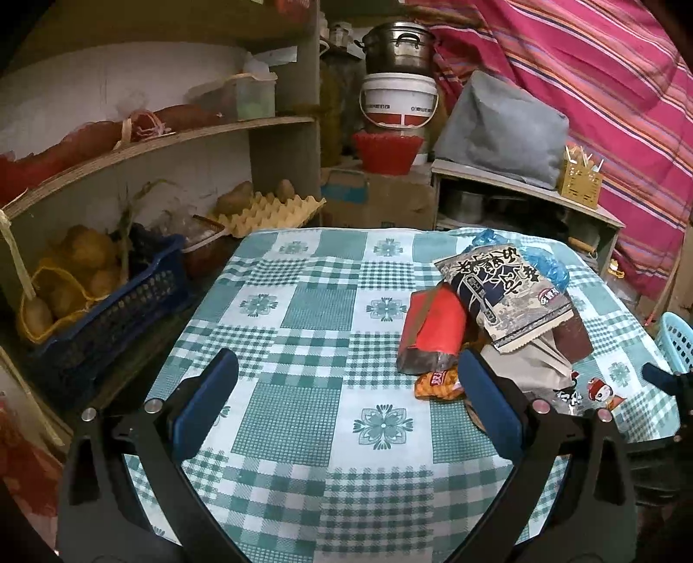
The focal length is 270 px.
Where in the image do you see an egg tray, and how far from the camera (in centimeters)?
[269,212], 71.6 centimeters

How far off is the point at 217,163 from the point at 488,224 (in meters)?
0.959

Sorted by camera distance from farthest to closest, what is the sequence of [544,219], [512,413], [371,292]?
[544,219], [371,292], [512,413]

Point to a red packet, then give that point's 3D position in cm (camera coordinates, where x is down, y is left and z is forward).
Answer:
(433,334), at (4.8, -7.2, 21.1)

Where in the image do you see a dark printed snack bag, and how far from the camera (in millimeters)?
(503, 290), 207 millimeters

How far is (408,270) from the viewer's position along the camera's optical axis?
1.282 ft

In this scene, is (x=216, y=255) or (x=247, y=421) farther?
(x=216, y=255)

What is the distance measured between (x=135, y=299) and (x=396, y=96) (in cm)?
98.1

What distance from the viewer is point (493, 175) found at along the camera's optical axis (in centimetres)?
76.2

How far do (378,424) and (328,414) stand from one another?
43 millimetres

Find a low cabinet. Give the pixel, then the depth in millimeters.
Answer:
(533,204), 886 millimeters

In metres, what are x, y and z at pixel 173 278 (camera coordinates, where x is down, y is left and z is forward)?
(0.004, 0.296, 0.390)

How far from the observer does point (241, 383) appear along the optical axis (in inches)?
8.85

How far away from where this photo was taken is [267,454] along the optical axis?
0.554 ft

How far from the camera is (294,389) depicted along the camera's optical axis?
0.224m

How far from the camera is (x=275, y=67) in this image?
0.608m

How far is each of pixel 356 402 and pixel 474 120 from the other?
971 mm

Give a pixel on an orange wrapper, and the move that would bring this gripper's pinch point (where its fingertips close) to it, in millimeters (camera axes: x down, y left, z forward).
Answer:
(438, 383), offset (55, -76, 70)

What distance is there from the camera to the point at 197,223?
52.2 centimetres

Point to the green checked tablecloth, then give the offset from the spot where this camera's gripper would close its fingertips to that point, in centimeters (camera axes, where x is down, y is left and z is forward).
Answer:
[312, 329], offset (2.4, 3.7, 15.8)

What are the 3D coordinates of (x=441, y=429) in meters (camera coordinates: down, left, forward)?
(0.128, -0.079, 0.186)

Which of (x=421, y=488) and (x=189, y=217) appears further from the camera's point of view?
(x=189, y=217)

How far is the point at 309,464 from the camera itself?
164 millimetres
